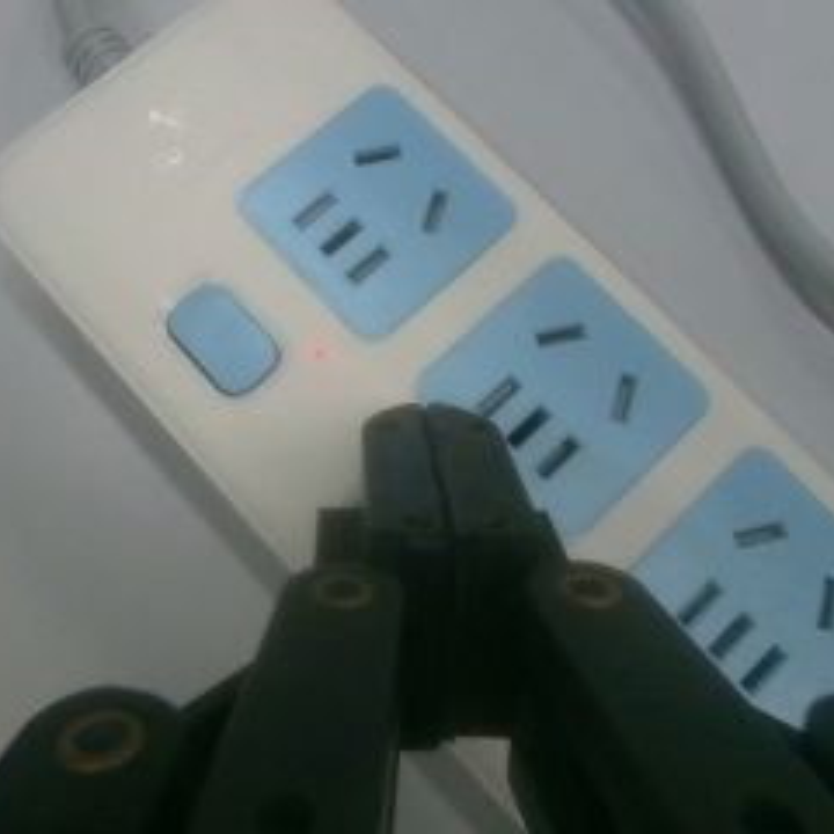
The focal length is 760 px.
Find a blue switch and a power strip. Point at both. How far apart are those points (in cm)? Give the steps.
Blue switch: pixel (220, 342), depth ≈ 11.7 cm
Power strip: pixel (456, 380), depth ≈ 11.6 cm
Difference across the image ≈ 3.7 cm
Depth difference = 11.7 - 11.6 = 0.1 cm
Straight-line distance = √(difference across the image² + depth difference²) = √(3.7² + 0.1²) = 3.7 cm
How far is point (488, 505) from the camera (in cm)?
7.9
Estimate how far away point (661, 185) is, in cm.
15.6
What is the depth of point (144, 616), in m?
0.135
